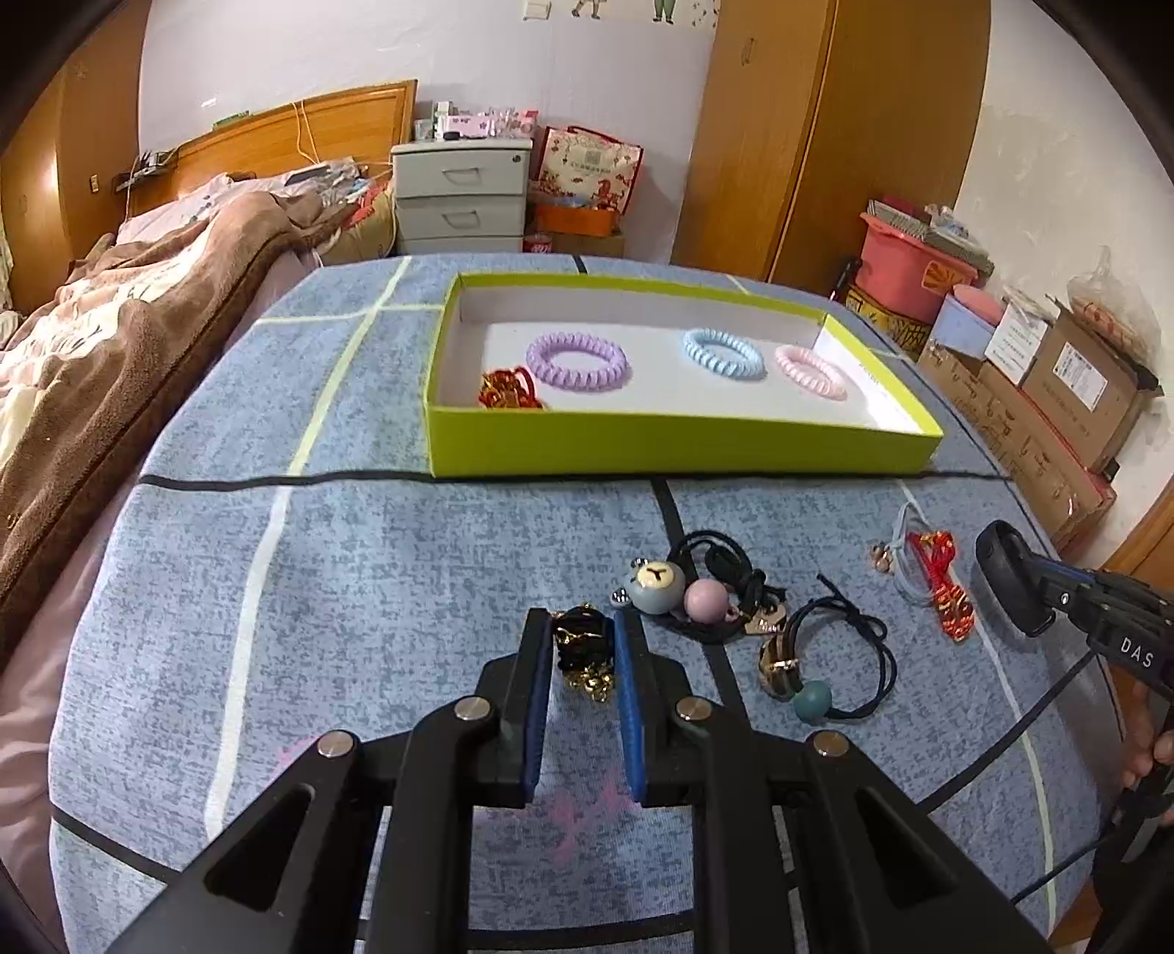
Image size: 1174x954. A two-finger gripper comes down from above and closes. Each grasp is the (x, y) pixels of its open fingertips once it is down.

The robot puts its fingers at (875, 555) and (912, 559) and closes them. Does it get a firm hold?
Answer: Yes

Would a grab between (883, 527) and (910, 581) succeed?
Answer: No

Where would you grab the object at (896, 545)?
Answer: [[872, 533], [919, 573]]

